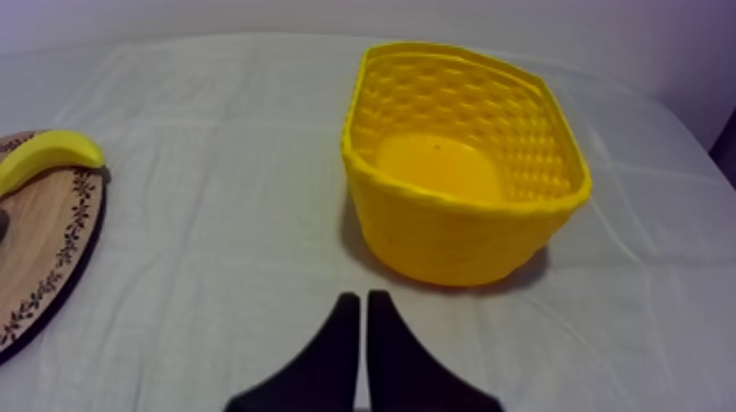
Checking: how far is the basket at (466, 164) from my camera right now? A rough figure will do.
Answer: 17in
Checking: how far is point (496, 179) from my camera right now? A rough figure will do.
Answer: 16in
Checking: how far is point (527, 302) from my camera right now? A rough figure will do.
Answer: 12in
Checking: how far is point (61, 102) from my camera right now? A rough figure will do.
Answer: 17in
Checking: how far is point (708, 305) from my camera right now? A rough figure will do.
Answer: 13in
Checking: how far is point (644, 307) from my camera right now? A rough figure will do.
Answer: 13in
